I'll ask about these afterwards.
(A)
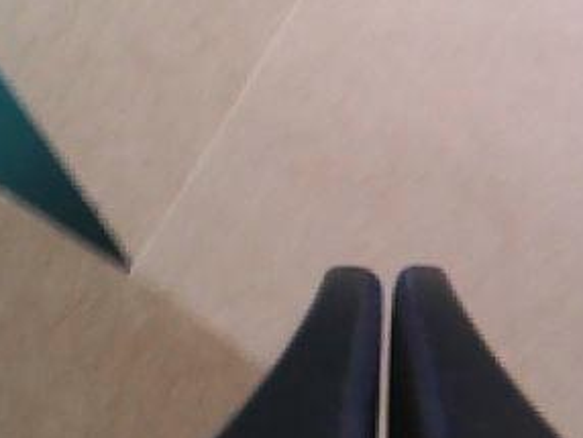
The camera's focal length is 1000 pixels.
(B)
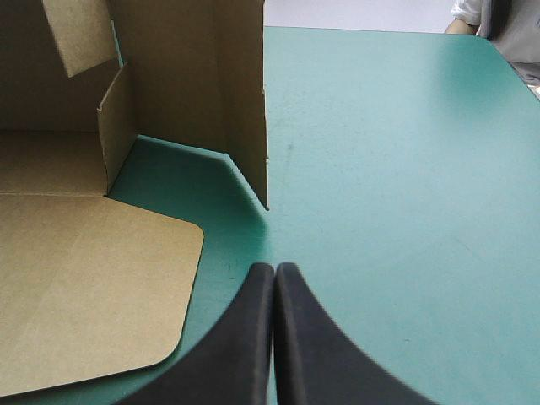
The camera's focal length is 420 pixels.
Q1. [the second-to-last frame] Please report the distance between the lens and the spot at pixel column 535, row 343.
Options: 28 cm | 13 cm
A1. 28 cm

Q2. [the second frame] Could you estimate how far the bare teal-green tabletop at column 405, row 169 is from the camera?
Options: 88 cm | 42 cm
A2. 42 cm

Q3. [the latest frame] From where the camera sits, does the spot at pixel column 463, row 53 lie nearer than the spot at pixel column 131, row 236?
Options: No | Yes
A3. No

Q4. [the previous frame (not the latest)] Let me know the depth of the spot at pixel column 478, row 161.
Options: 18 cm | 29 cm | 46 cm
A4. 29 cm

